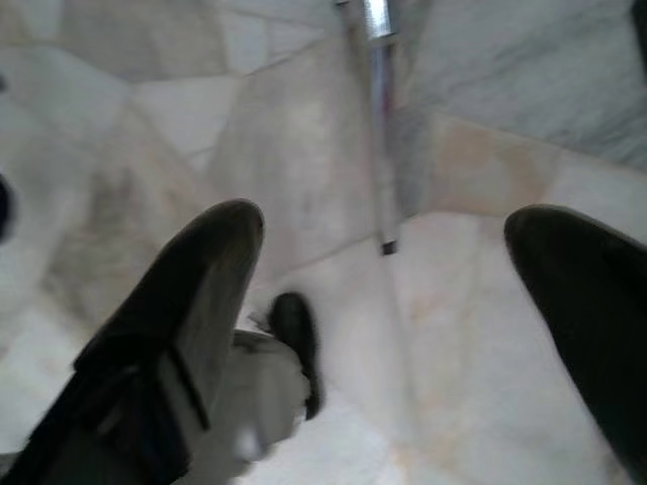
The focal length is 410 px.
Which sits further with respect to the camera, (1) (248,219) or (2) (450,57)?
(2) (450,57)

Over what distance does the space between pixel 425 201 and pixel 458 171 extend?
0.067m

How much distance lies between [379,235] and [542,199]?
0.247 m

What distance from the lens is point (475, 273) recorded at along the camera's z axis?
2.025 feet

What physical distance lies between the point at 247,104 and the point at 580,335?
2.079ft

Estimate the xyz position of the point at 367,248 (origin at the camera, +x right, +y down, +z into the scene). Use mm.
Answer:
(66, 18, 628)

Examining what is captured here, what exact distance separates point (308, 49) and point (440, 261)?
1.258 ft

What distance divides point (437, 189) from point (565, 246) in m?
0.556

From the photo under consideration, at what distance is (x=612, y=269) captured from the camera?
7.0 cm

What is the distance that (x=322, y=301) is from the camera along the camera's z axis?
634 millimetres

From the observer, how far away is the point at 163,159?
65.7 centimetres

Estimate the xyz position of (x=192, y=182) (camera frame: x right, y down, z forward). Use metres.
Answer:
(-0.209, -0.085, 0.651)

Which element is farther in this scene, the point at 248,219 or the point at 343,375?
the point at 343,375

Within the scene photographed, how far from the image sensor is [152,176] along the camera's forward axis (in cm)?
65.8

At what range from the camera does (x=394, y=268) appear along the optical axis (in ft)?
2.053

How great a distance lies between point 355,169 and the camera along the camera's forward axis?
0.629 metres

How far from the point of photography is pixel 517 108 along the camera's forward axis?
2.008ft

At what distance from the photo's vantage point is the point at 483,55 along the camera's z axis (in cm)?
61.5

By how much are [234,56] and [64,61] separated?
1.189 feet

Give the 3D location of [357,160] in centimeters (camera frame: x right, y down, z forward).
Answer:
(5.1, -11.6, 62.9)
